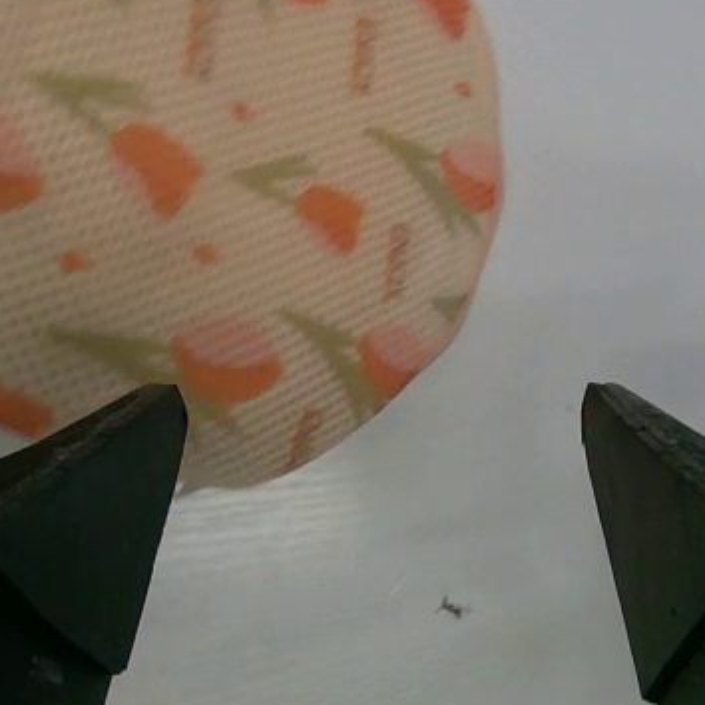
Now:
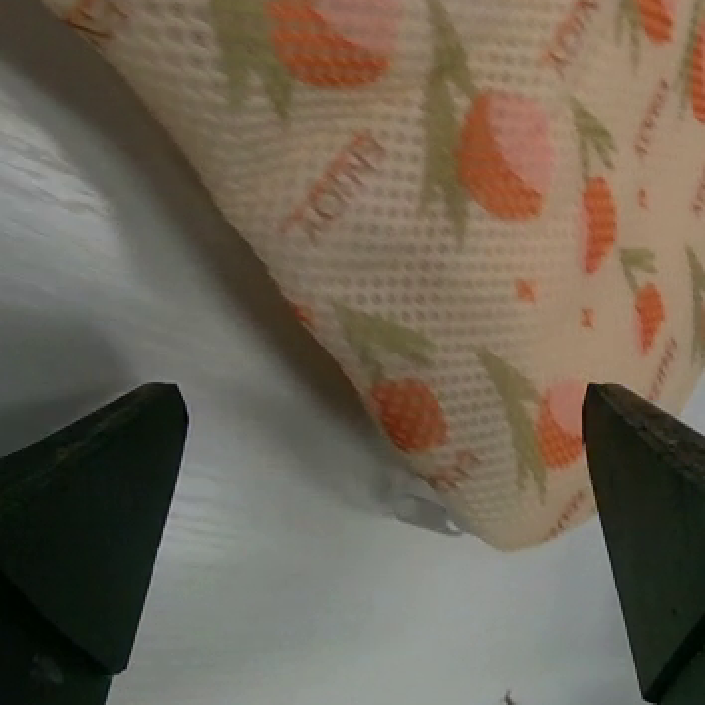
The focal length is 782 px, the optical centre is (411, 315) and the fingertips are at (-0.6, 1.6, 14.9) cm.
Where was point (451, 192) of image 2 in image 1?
out of view
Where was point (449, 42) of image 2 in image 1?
out of view
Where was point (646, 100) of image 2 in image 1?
[177, 26]
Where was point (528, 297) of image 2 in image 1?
[80, 267]
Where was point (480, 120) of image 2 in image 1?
out of view
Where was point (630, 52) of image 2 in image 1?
out of view
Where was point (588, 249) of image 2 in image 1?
[155, 195]
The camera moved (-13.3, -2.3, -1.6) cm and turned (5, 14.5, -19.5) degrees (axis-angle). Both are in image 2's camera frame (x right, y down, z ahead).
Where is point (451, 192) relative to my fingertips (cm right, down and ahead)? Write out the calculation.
Match in image 1: out of view, so can't triangulate
Estimated depth ≈ 14.9 cm
Right of the camera = (x - centre x) · depth / focal length = (451 - 411) · 14.9 / 782 = 0.8 cm
Down from the camera = (y - centre y) · depth / focal length = (192 - 315) · 14.9 / 782 = -2.3 cm
From the fingertips = (right, down, depth) - fingertips = (0.8, -2.3, 14.9) - (-0.6, 1.6, 14.9) = (1.4, -3.9, 0.0) cm
Between the fingers? no
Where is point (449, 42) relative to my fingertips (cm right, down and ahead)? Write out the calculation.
Match in image 1: out of view, so can't triangulate
Estimated depth ≈ 13.7 cm
Right of the camera = (x - centre x) · depth / focal length = (449 - 411) · 13.7 / 782 = 0.7 cm
Down from the camera = (y - centre y) · depth / focal length = (42 - 315) · 13.7 / 782 = -4.8 cm
From the fingertips = (right, down, depth) - fingertips = (0.7, -4.8, 13.7) - (-0.6, 1.6, 14.9) = (1.3, -6.4, -1.2) cm
Between the fingers? no
